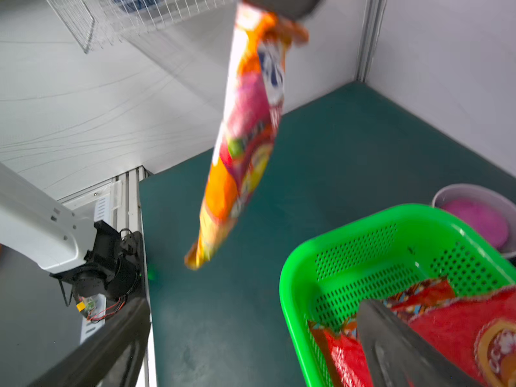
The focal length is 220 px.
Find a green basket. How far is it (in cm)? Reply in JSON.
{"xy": [411, 243], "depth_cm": 34.9}
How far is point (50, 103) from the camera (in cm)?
46.1
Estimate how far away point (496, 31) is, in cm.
38.7
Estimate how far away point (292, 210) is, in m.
0.466
